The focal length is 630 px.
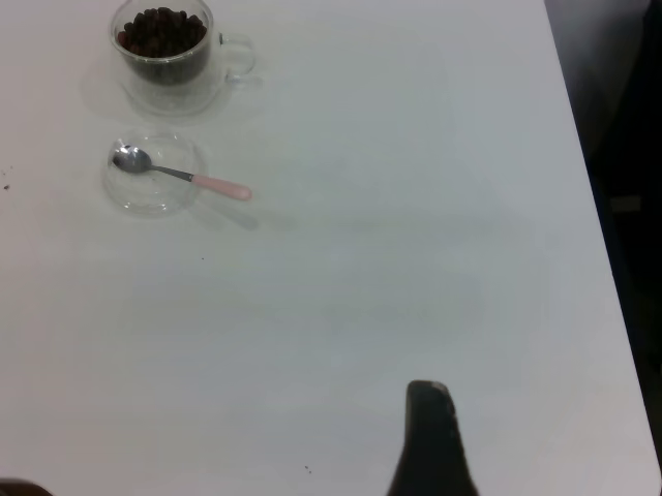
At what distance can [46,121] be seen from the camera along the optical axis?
561 millimetres

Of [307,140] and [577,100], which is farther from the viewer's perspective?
[577,100]

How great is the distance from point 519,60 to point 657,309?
43.9 cm

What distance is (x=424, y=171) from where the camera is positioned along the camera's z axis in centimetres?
55.7

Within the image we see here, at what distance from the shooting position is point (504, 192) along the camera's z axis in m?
0.550

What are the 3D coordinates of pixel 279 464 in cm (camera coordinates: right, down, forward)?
(-3.2, 14.6, 43.7)

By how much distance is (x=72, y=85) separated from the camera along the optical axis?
0.582m

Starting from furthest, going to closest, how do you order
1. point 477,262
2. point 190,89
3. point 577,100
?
point 577,100 → point 190,89 → point 477,262

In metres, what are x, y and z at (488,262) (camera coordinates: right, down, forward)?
(0.134, 0.008, 0.517)

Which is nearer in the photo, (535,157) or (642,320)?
(535,157)

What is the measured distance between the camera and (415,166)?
1.834ft

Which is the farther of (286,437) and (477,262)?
(477,262)

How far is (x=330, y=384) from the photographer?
1.524 ft

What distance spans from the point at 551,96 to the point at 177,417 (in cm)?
44.4

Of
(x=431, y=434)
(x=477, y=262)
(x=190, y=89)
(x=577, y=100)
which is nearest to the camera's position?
(x=431, y=434)

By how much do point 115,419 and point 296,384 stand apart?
129 mm

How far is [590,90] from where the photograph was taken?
0.972 m

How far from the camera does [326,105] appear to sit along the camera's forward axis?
58.7 cm

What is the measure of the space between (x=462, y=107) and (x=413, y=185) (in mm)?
102

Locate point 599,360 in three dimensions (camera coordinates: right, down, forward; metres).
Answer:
(0.208, 0.081, 0.482)

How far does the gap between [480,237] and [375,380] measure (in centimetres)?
15.5

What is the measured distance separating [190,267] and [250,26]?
27.1cm

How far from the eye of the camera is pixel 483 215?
0.538 m
